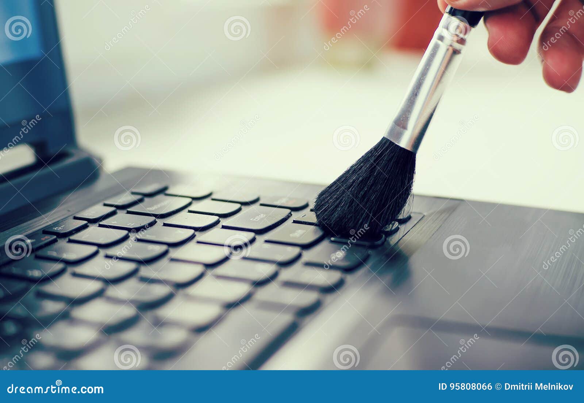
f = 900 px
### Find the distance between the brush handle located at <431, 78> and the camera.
Approximately 30.4 cm.

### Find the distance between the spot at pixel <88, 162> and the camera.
Approximately 38.3 cm.

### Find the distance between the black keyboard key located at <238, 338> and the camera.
Approximately 23.9 cm.

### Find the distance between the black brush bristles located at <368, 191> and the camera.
Approximately 31.4 cm.

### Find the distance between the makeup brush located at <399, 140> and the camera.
Approximately 31.2 cm.

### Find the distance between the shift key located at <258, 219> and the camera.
Approximately 31.0 cm.

